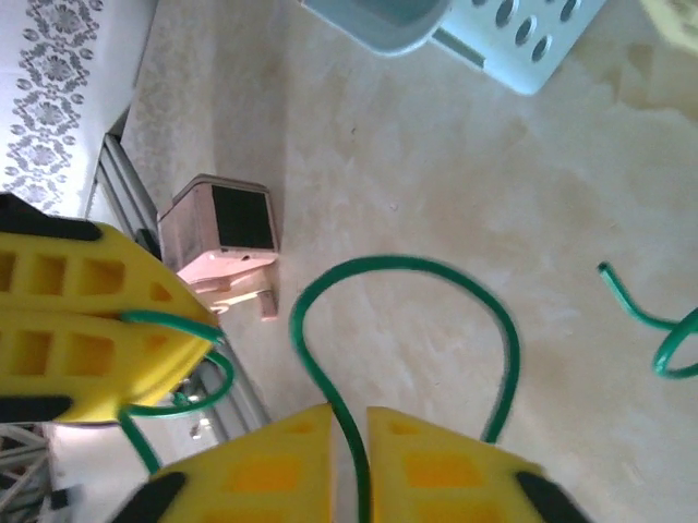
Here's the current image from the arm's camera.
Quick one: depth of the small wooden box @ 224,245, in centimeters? 26.7 cm
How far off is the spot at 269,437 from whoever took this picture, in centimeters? 7.5 cm
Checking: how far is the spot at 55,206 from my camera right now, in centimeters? 61.6 cm
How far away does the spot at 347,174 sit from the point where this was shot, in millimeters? 256 mm
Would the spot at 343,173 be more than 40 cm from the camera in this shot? No
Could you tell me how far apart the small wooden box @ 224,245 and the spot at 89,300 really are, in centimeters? 16.3 cm
